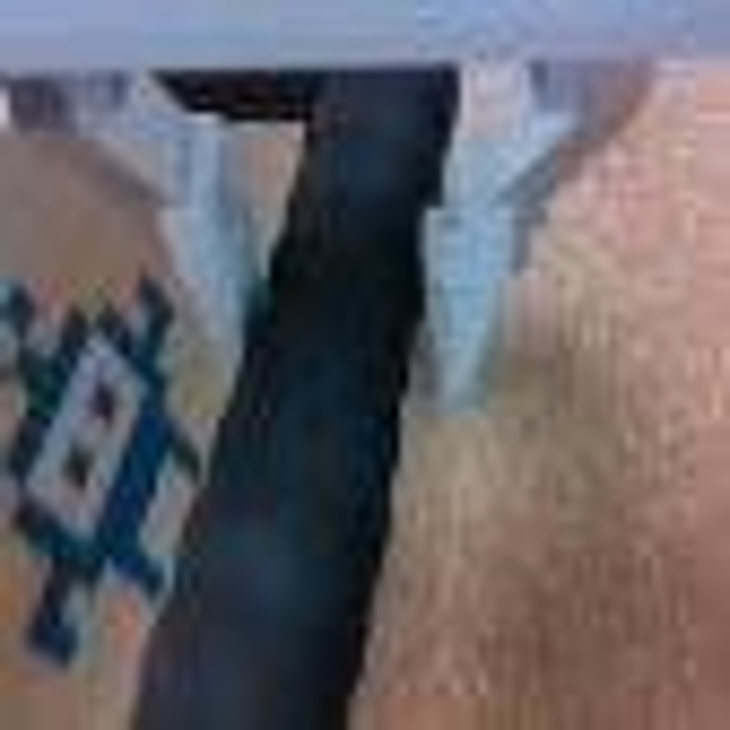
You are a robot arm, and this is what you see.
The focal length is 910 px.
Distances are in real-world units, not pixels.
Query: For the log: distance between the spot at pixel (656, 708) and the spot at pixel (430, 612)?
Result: Roughly 2.9 in in a straight line.
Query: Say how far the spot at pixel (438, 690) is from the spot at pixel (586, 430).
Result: About 4.0 in, straight-line.
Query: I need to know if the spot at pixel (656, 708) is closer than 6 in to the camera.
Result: no
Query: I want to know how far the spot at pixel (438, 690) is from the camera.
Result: Its depth is about 11.3 in.
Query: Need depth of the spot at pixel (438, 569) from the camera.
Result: The camera is 12.1 in from the spot at pixel (438, 569).
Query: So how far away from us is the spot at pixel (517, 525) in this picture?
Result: Looks like 12.2 in.
